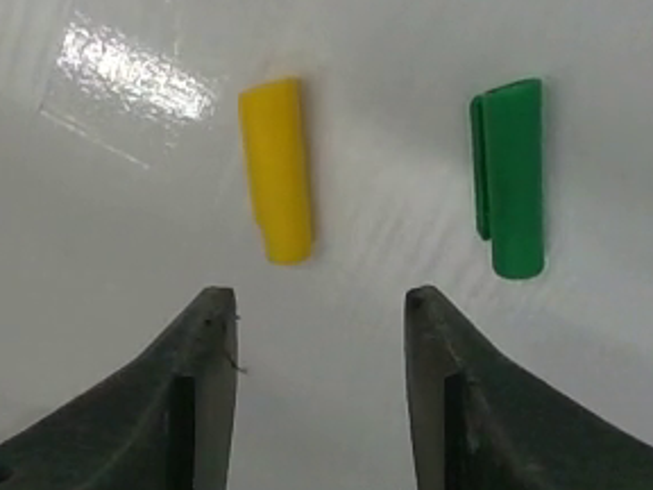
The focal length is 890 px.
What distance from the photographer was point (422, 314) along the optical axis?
12.5cm

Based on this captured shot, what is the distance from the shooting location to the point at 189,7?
0.191 metres

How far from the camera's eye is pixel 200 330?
12.0 cm

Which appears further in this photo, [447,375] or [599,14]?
[599,14]

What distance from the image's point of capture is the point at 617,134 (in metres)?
0.178

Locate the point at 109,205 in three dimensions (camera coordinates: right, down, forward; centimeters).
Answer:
(-5.3, -1.0, 21.7)

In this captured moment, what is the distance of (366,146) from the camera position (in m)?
0.193

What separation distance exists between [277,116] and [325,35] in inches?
0.78

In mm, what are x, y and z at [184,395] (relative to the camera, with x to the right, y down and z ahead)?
(-15, 16, 98)

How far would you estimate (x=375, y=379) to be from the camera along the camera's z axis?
21.6 centimetres

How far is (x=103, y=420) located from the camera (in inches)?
3.53

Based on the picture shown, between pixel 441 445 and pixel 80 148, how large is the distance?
143 mm

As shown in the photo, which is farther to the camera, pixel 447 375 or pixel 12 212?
pixel 12 212

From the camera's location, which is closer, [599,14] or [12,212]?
[599,14]

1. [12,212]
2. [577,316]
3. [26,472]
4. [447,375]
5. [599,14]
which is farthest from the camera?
[12,212]

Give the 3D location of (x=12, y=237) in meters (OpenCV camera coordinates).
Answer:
(-0.081, -0.002, 0.228)

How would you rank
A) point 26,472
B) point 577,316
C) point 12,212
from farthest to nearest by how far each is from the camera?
point 12,212 > point 577,316 > point 26,472

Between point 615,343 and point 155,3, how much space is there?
0.126 meters

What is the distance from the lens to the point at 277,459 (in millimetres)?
234

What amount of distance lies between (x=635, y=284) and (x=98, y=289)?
12.9 cm

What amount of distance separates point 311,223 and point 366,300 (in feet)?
0.075

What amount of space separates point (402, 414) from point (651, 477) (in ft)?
0.487

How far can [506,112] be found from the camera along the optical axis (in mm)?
174
